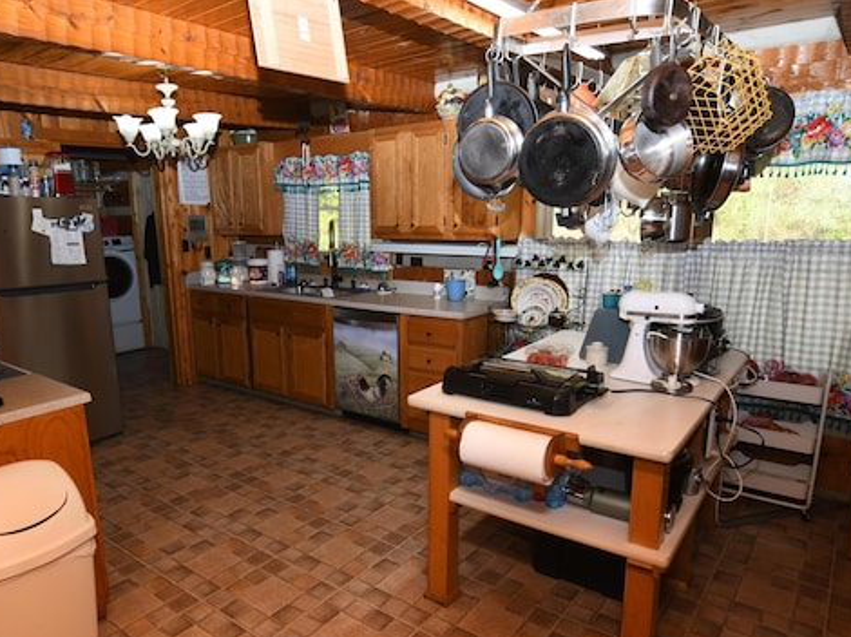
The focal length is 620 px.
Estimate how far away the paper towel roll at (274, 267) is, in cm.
517.2
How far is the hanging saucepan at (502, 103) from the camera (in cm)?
217.8
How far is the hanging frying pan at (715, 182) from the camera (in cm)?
235.5
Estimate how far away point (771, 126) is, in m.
2.584
